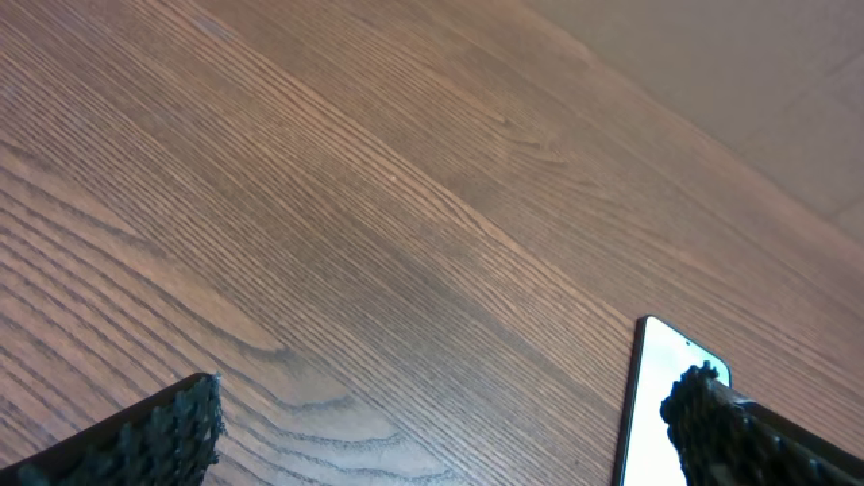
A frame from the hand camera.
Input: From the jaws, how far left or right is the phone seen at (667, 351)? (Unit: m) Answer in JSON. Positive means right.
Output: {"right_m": 0.166}
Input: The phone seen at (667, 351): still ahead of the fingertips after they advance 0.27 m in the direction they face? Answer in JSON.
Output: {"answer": false}
